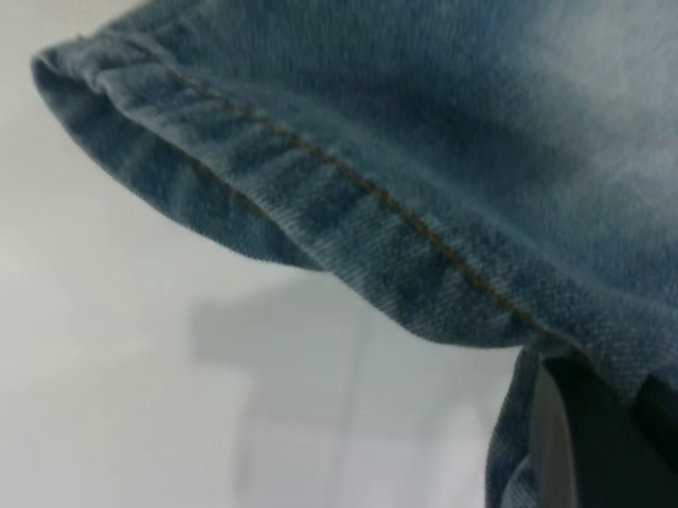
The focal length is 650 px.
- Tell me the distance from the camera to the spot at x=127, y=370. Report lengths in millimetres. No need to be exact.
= 250
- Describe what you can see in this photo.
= A piece of blue, faded cloth with a line of orange-brown stitching along its folded edge fills the top and right of the view. Behind it is a plain, pale surface with soft shadows. Dark shapes that look like gripper fingers are at the bottom right, against the cloth.
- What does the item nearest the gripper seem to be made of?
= It seems to be made of denim fabric.
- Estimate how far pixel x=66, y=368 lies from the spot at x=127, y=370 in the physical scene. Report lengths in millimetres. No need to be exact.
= 23
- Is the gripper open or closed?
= It looks closed on something.
